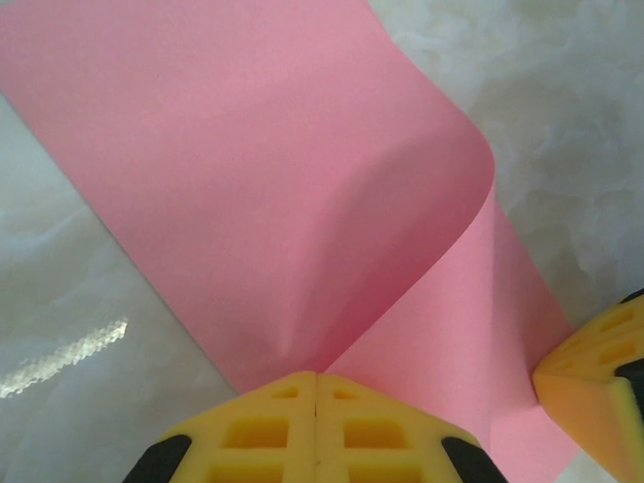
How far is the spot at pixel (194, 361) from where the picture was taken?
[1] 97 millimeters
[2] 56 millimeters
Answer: 1
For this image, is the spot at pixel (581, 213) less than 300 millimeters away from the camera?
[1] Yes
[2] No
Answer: 1
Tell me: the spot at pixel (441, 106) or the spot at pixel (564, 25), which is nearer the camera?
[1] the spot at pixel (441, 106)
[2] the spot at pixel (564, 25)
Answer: 1
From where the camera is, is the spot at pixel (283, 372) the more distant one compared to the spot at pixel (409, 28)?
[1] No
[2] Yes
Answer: 1
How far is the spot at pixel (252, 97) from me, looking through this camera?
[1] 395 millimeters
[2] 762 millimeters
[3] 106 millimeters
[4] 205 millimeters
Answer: 3
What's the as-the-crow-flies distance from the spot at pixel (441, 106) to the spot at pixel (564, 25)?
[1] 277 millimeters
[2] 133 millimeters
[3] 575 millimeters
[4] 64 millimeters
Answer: 4
